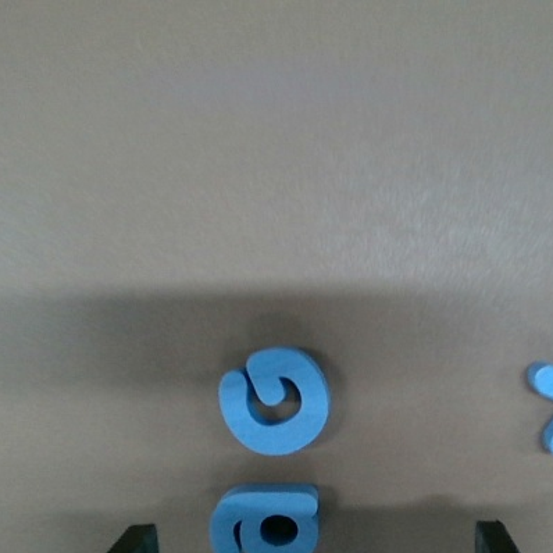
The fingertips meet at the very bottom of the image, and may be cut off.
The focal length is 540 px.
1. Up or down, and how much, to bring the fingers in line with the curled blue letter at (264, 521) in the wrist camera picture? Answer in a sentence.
In the gripper's frame, the curled blue letter at (264, 521) sits relative to its pointing line, up or down, at 2 mm up.
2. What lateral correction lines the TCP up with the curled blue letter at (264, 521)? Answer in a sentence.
The sideways correction needed to align the end effector with the curled blue letter at (264, 521) is 16 mm to the left.
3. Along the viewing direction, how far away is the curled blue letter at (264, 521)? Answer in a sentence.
The camera sees the curled blue letter at (264, 521) at a depth of 165 mm.
